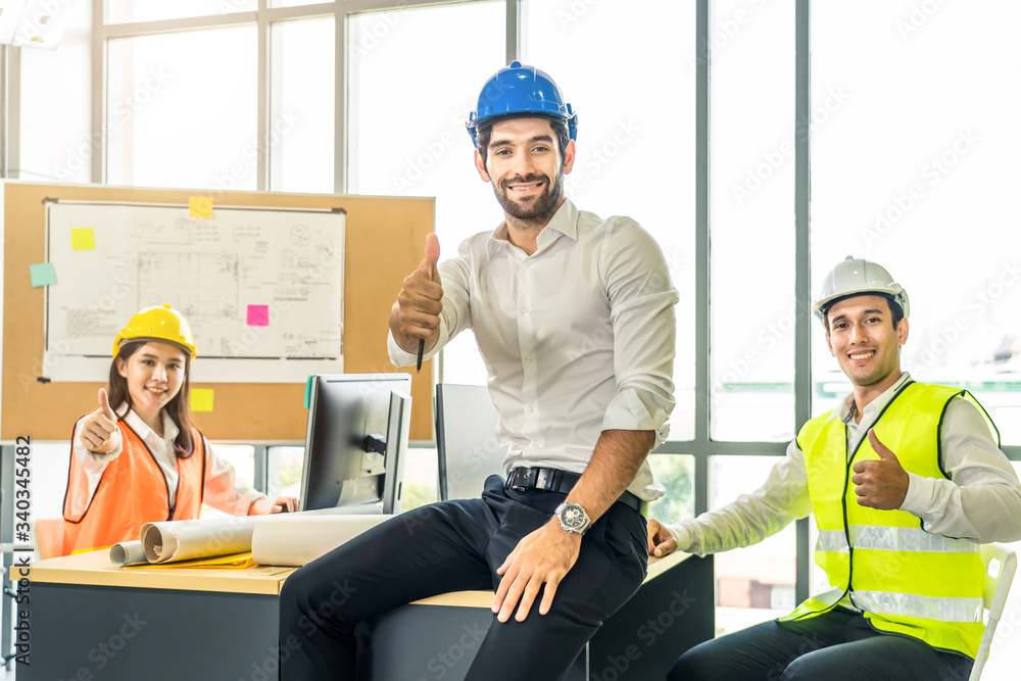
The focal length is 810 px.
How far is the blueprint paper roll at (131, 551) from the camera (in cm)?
169.6
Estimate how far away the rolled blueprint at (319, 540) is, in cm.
173.1
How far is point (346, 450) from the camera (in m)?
2.158
